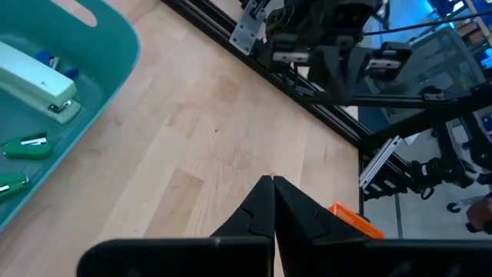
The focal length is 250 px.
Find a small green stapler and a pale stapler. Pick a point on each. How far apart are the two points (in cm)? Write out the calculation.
Small green stapler: pixel (29, 147), depth ≈ 26.2 cm
Pale stapler: pixel (31, 81), depth ≈ 25.4 cm
Offset across the image ≈ 6.9 cm
Depth offset = 26.2 − 25.4 = 0.8 cm
Total distance = √(offset across the image² + depth offset²) = √(6.9² + 0.8²) = 6.9 cm
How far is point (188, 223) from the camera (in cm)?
34.5
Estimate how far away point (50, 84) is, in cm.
26.0
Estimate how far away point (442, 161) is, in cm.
71.4
